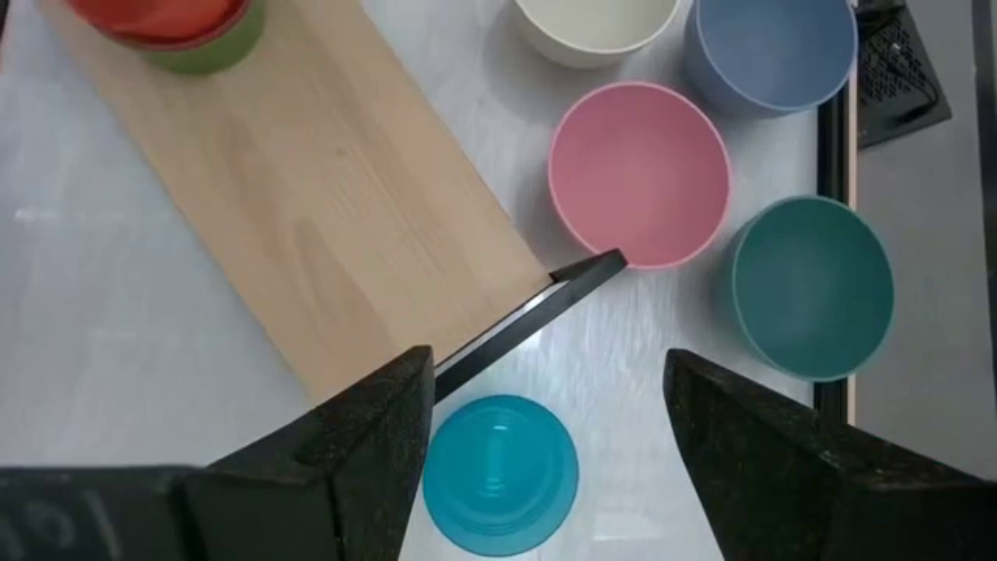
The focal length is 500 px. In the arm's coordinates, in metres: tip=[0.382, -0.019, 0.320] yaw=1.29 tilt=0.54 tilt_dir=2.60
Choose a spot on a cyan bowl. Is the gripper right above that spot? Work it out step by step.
Cyan bowl: pixel (499, 466)
Where the gripper would land: (479, 366)
Offset right in the image ≈ 0.038 m
Offset up in the image ≈ -0.085 m
Image right, in the arm's axes = (cos(yaw), sin(yaw)) = (cos(1.29), sin(1.29)) = (0.277, 0.961)
Image up, in the arm's axes = (-sin(yaw), cos(yaw)) = (-0.961, 0.277)
Move = offset right × image right + offset up × image up = 0.038 × (0.277, 0.961) + (-0.085) × (-0.961, 0.277) = (0.092, 0.013) m
Target = tip + move = (0.382, -0.019) + (0.092, 0.013) = (0.474, -0.006) m
Length of the move = √(0.092² + 0.013²) = 0.093 m
Lined up (within 0.02 m)? 0.093 ≥ 0.02, so no
